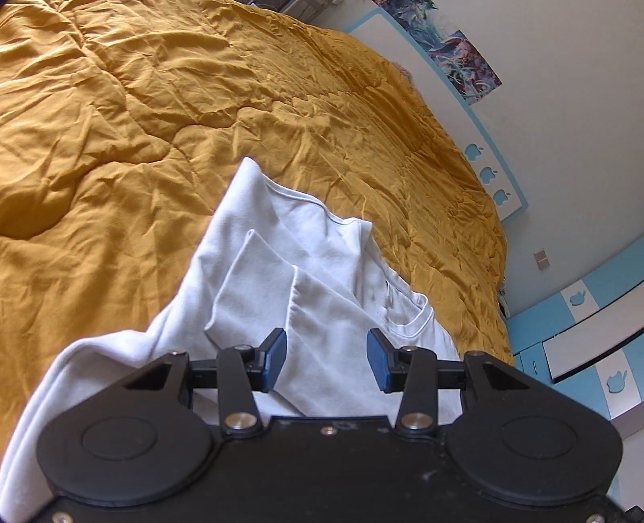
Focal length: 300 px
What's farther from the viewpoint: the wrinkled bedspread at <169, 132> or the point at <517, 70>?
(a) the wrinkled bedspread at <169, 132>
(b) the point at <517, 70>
b

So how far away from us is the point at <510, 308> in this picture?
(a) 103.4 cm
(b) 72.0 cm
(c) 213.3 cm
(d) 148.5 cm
c

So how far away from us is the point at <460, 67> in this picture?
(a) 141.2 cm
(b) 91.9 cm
a

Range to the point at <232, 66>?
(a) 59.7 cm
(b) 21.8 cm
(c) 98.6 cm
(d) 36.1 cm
d

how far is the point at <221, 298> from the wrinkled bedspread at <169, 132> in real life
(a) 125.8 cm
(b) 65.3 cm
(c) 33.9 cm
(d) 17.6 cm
d

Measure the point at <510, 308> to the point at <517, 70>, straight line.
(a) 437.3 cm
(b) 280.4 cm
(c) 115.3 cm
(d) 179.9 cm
d

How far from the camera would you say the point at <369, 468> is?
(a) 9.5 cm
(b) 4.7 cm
b

